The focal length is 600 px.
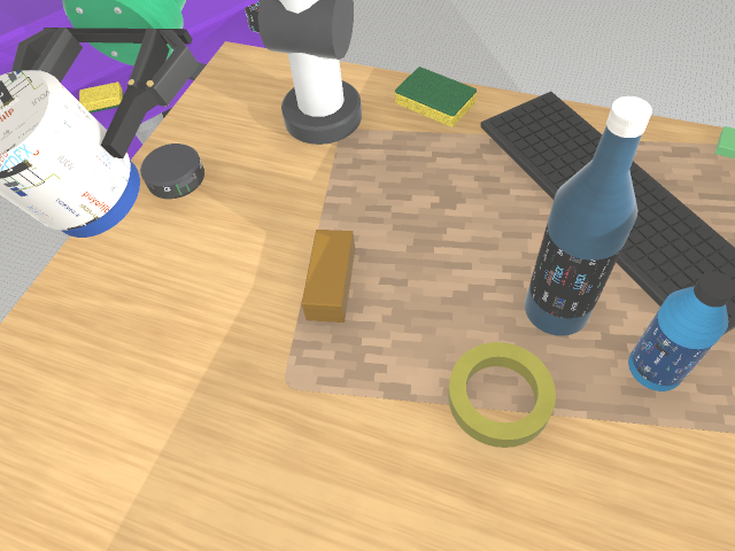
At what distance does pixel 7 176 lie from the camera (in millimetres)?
361

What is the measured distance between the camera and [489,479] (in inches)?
24.02

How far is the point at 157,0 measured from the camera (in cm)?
43.6

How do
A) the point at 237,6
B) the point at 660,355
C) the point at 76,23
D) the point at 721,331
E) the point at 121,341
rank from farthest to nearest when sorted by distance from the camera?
1. the point at 237,6
2. the point at 121,341
3. the point at 660,355
4. the point at 721,331
5. the point at 76,23

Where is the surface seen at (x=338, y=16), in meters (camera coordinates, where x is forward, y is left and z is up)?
(0.763, 0.037, 0.331)

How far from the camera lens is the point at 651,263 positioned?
0.726 metres

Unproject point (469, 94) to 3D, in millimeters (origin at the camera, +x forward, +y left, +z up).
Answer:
(909, -155, 275)

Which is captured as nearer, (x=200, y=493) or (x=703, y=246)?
(x=200, y=493)

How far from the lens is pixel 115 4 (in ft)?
1.390

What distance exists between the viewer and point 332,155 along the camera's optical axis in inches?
35.09

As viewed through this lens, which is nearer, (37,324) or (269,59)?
(37,324)

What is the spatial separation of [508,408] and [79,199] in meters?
0.470

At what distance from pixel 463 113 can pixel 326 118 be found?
0.210m

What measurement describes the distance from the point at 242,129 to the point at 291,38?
8.08 inches

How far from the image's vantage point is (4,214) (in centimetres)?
176.3

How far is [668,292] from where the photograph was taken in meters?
0.702

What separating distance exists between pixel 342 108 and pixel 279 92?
14.7 centimetres
